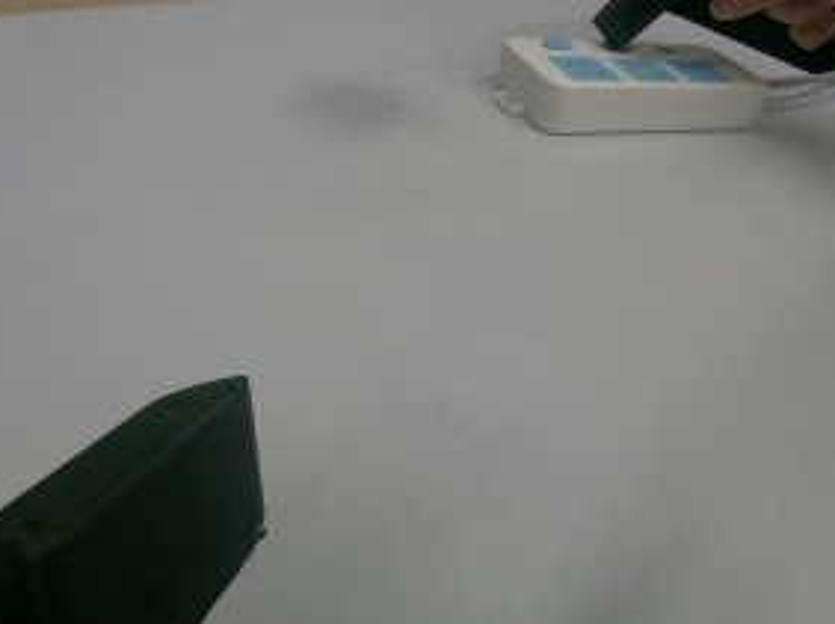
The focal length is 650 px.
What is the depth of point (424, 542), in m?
0.168
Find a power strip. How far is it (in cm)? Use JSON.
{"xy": [578, 87], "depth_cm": 33.9}
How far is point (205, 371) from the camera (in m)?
0.194
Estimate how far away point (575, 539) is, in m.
0.177
